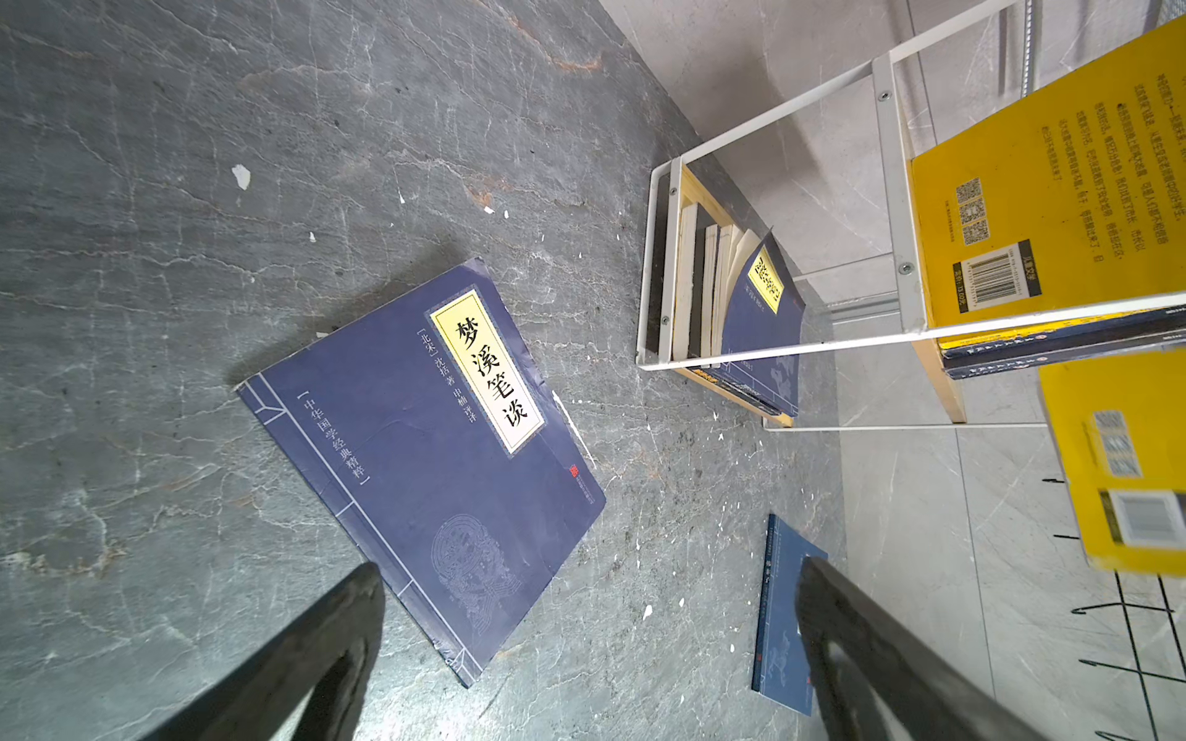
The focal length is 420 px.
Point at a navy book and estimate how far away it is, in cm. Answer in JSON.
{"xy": [409, 412], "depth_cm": 22.1}
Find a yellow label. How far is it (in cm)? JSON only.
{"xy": [463, 322], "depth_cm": 24.5}
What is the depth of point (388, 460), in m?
0.212
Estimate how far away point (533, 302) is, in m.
0.302
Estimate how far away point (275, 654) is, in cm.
6.7
